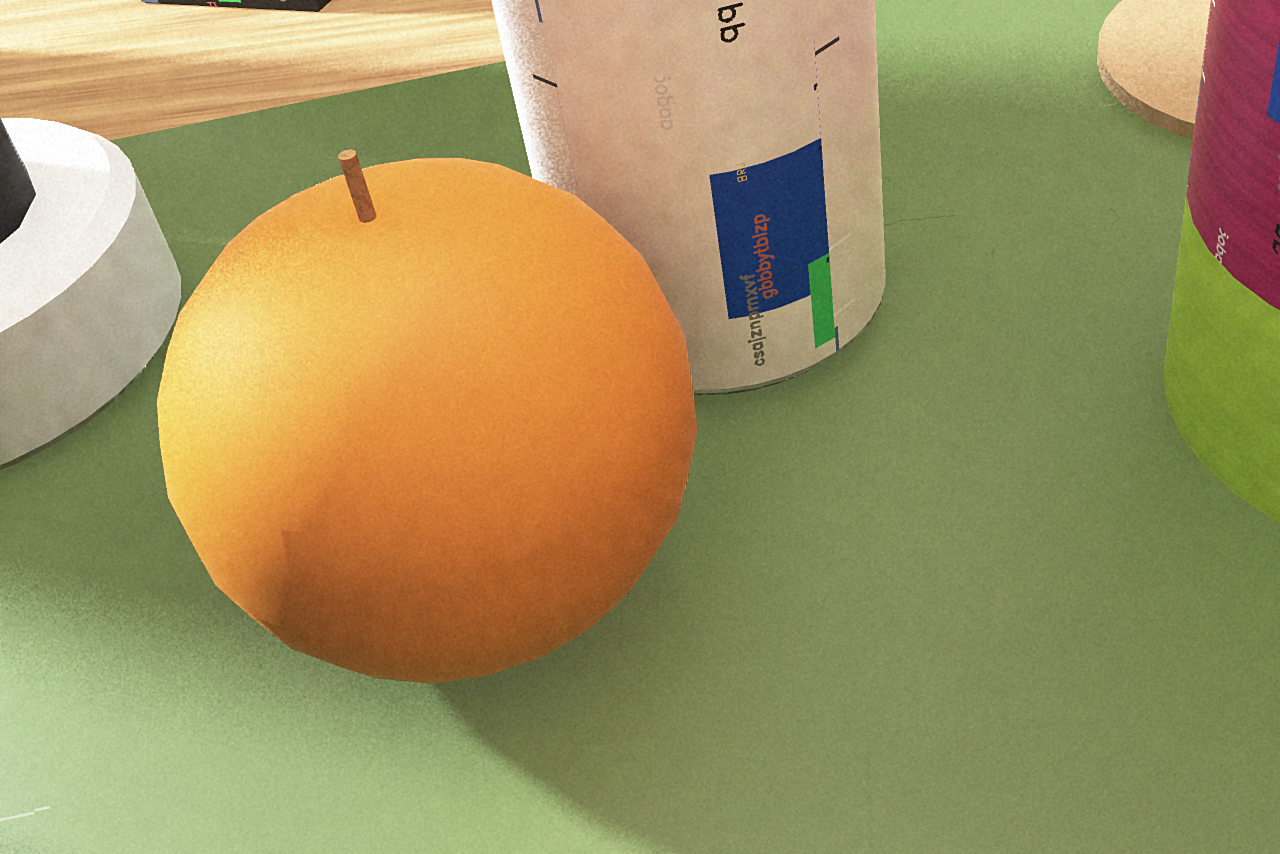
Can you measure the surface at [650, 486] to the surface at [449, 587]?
3.2 cm.
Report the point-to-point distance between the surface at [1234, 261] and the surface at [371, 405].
13.0 cm.
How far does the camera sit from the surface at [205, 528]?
19.9 cm.
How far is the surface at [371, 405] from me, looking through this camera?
18.3 cm.
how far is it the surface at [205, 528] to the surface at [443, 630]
3.7 cm.
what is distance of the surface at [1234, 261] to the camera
21.5 cm.
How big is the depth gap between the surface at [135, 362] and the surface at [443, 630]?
10.5 cm.
